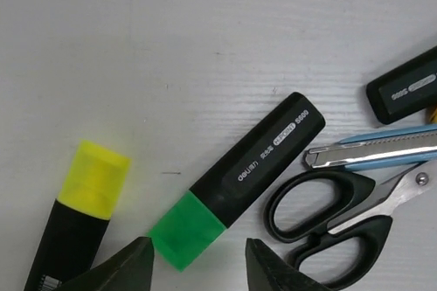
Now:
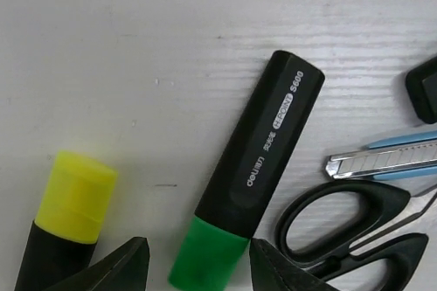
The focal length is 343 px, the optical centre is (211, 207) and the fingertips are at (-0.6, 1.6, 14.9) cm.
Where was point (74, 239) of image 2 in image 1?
[91, 214]
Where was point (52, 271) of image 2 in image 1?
[70, 240]
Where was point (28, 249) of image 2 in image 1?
[50, 222]
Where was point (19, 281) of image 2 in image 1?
[39, 252]
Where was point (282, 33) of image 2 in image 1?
[268, 53]
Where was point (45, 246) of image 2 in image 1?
[65, 219]
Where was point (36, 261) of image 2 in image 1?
[56, 233]
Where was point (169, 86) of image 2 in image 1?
[176, 90]
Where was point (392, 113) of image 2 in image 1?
[357, 116]
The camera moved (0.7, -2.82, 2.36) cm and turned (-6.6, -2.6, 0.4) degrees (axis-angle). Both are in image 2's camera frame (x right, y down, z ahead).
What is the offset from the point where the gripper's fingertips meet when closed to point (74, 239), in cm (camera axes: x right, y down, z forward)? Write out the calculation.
Same point in image 1: (91, 214)
Lens distortion: small
Without the rotation = (91, 214) rotated by (6.6, 2.6, -0.4) degrees = (108, 175)
Parallax in y = 175 - 239 = -64 px
Pixels from centre = 175 - 207 = -32 px
Depth = (focal length · move down - pixels from centre · move ahead) / parallax = (343 · (-2.82) - (-32) · 2.36) / (-64) = (-967.26 - (-75.52)) / (-64) = -891.74 / (-64) = 13.9 cm
Right of the camera = (x - centre x) · depth / focal length = (74 - 211) · 13.9 / 343 = -5.6 cm
Down from the camera = (y - centre y) · depth / focal length = (239 - 207) · 13.9 / 343 = 1.3 cm
Offset = (right, down, depth) - fingertips = (-5.6, 1.3, 13.9) - (-0.6, 1.6, 14.9) = (-5.0, -0.3, -1.0) cm
Between the fingers? maybe
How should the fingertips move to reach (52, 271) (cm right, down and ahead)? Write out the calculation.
Same point in image 1: (70, 240)
Lens distortion: small
Without the rotation = (70, 240) rotated by (6.6, 2.6, -0.4) degrees = (89, 201)
Parallax in y = 201 - 271 = -70 px
Pixels from centre = 201 - 207 = -6 px
Depth = (focal length · move down - pixels from centre · move ahead) / parallax = (343 · (-2.82) - (-6) · 2.36) / (-70) = (-967.26 - (-14.16)) / (-70) = -953.1 / (-70) = 13.6 cm
Right of the camera = (x - centre x) · depth / focal length = (52 - 211) · 13.6 / 343 = -6.3 cm
Down from the camera = (y - centre y) · depth / focal length = (271 - 207) · 13.6 / 343 = 2.5 cm
Offset = (right, down, depth) - fingertips = (-6.3, 2.5, 13.6) - (-0.6, 1.6, 14.9) = (-5.7, 0.9, -1.3) cm
Between the fingers? no
